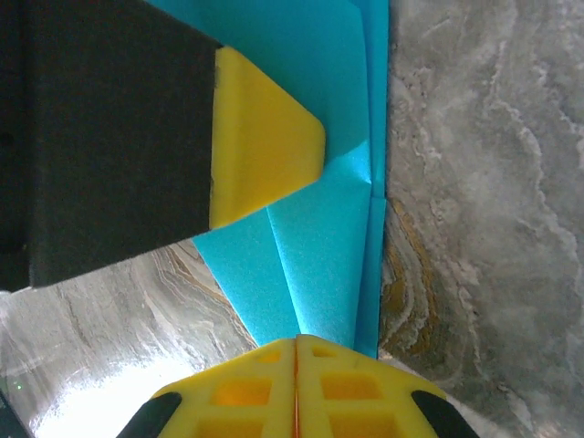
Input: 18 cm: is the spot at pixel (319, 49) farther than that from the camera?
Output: no
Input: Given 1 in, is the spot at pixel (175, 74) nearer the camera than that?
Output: no
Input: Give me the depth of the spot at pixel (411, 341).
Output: Its depth is about 9.4 cm.
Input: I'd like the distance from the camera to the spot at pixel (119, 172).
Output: Depth: 6.4 cm.
